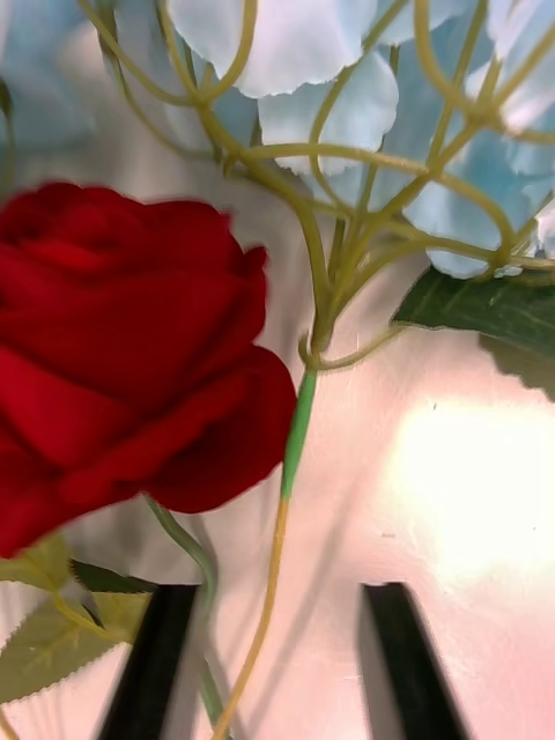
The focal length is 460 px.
In this photo, of the spot at pixel (106,623) and the spot at pixel (34,281), the one closer to the camera is the spot at pixel (34,281).
Looking through the camera, the tan stem located at (278,544) is about 144 mm away.
The tan stem located at (278,544) and the spot at pixel (517,438) sit about 77 mm from each other.
In this image, the depth of the spot at pixel (111,537) is roughly 160 mm.
The photo places the spot at pixel (517,438) at a depth of 122 mm.
The camera's distance to the spot at pixel (297,458) comes out to 133 mm.
